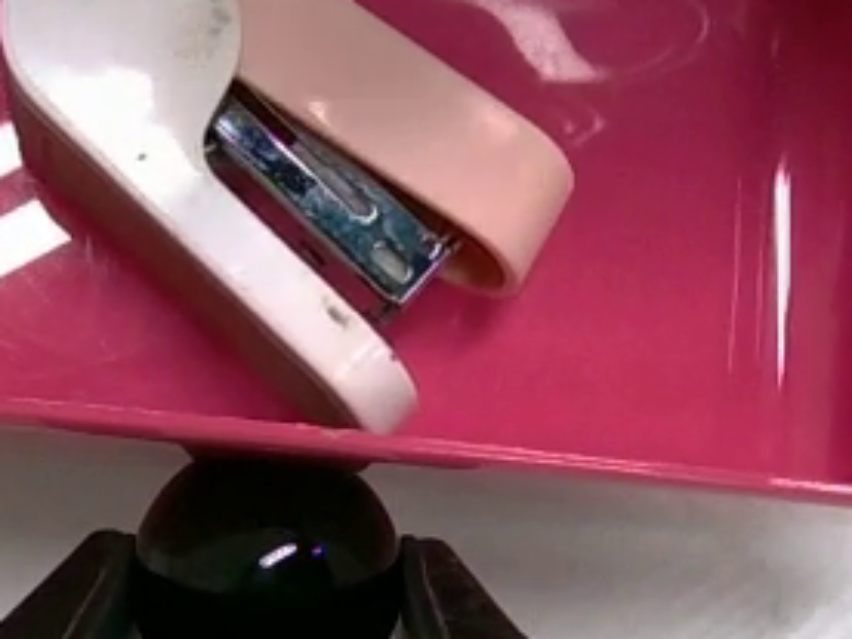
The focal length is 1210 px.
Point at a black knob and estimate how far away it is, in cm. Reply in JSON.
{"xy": [267, 575], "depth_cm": 11.9}
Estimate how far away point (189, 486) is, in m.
0.126
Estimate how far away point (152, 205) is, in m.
0.124
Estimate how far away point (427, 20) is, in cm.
16.9
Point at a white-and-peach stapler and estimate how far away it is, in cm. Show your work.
Location: (260, 149)
Opposite edges: (148, 263), (365, 10)
Span in the image = sqrt((365 - 148)^2 + (263 - 10)^2) = 333 px
Real span ≈ 3.7 cm
Depth = focal length * real span / span in the image = 1210 * 3.7 / 333 = 13.4 cm
